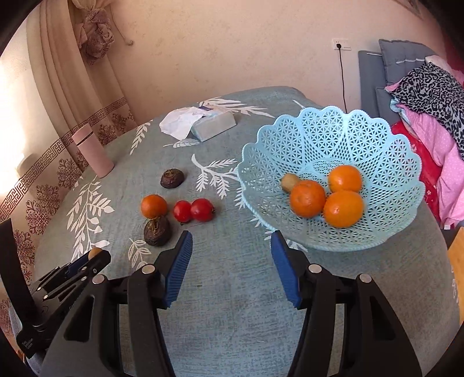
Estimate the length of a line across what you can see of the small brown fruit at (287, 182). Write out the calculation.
True span ≈ 2.3 cm
Edges: (282, 189), (295, 174)
Apparent span = √((295 - 282)² + (189 - 174)²) = 20 px
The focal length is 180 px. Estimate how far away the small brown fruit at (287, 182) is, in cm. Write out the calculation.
Distance from the camera = focal length · true span / apparent span = 180 · 2.3 / 20 = 20.7 cm
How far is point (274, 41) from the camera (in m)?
0.793
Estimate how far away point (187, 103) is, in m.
1.025
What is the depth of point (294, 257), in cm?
8.5
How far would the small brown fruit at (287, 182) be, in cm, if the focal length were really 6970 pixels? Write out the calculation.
Distance from the camera = focal length · true span / apparent span = 6970 · 2.3 / 20 = 801.5 cm
